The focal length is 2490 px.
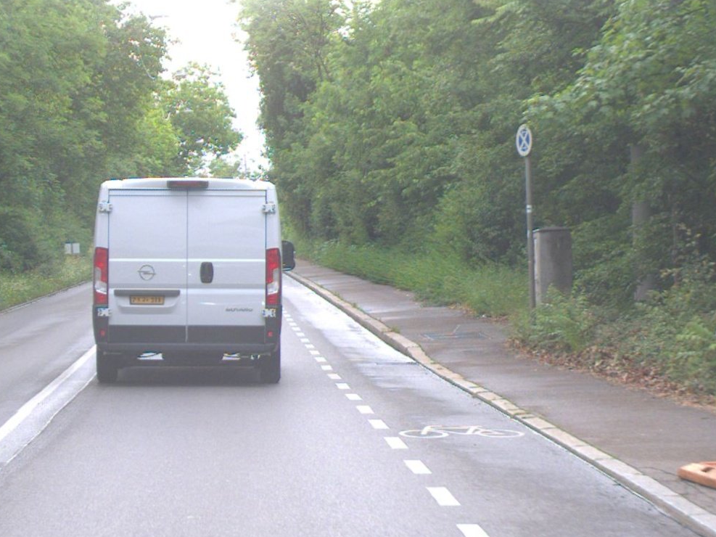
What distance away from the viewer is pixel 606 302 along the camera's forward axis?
3373 centimetres

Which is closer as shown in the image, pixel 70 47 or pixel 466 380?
pixel 466 380

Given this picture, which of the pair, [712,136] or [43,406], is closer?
[43,406]

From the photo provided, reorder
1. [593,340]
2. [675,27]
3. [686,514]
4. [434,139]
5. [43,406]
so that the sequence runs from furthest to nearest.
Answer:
[434,139]
[593,340]
[675,27]
[43,406]
[686,514]

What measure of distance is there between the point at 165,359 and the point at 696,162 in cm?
753

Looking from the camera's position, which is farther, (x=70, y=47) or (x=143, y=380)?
(x=70, y=47)

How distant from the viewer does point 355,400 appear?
916 inches

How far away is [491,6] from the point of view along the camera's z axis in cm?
3977

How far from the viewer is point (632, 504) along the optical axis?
1433cm

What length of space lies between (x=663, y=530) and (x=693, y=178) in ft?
55.3

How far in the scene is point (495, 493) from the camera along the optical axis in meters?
14.9

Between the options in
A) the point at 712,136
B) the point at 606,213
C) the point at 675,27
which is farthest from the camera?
the point at 606,213

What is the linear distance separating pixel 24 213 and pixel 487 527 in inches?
2544

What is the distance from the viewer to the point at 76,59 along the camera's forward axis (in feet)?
228

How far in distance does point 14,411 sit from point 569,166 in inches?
693

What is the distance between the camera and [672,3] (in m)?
25.9

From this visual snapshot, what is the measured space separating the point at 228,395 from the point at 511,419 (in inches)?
160

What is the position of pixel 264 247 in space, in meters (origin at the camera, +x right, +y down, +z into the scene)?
(-0.97, -0.22, 25.79)

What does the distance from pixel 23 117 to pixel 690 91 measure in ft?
137

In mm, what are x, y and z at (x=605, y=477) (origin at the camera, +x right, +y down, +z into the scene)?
(1573, 1325, 15908)

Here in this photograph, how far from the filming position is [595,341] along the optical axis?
29018 millimetres

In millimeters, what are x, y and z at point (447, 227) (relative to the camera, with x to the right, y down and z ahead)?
(2180, -992, 60609)

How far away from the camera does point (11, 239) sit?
69.1 meters
